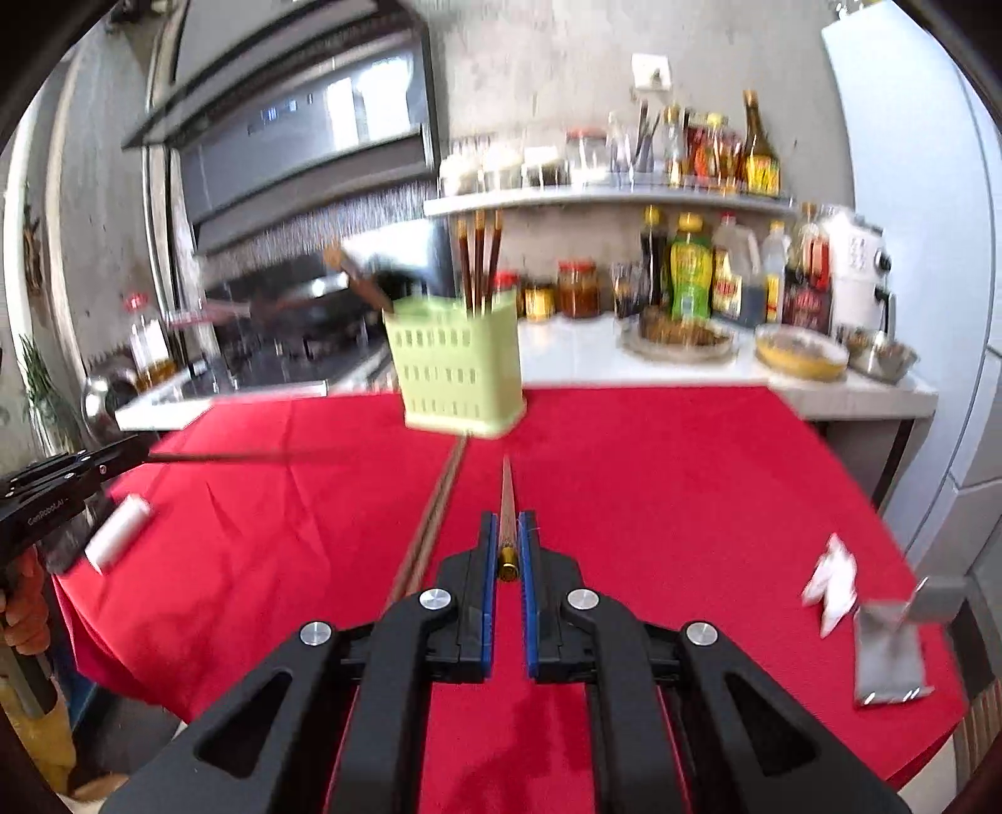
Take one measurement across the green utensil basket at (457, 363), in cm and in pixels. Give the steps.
Physical span ≈ 14.1 cm
Edge pixels: (397, 372), (519, 360)
Span in the image = √((519 − 397)² + (372 − 360)²) = 123 px
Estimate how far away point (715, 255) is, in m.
0.701
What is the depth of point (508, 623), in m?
0.217
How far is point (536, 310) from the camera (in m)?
0.843
